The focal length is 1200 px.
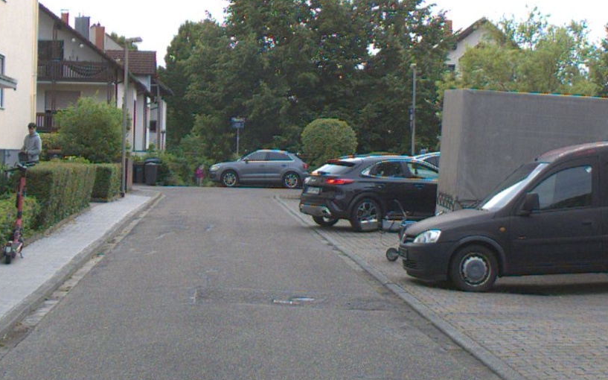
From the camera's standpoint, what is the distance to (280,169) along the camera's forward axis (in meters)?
50.8

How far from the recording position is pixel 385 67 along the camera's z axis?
57289 mm

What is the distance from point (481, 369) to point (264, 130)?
48170mm

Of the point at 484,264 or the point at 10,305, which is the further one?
the point at 484,264

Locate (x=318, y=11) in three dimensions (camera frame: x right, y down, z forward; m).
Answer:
(0.65, -7.94, 56.12)

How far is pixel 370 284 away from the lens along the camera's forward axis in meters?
14.4

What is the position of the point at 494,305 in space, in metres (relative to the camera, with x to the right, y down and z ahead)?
(1.99, 1.15, 12.75)

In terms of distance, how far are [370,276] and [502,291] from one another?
178cm

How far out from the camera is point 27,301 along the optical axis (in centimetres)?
1174

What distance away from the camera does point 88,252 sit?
678 inches

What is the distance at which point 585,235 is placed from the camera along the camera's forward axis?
1468 cm

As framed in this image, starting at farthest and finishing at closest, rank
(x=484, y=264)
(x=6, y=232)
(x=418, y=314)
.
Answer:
1. (x=6, y=232)
2. (x=484, y=264)
3. (x=418, y=314)

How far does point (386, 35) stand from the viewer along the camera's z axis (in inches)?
2177

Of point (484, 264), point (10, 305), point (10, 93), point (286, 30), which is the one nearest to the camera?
point (10, 305)

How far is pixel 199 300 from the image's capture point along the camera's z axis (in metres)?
12.3

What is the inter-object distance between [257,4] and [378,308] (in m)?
44.0

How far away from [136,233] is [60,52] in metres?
47.4

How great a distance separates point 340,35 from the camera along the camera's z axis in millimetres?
55561

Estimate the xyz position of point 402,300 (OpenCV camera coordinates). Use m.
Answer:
(1.05, 1.13, 13.02)

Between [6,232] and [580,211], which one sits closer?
[580,211]

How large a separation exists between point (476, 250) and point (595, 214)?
4.93 feet

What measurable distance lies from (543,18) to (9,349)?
3479 centimetres

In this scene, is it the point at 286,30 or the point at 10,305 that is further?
the point at 286,30
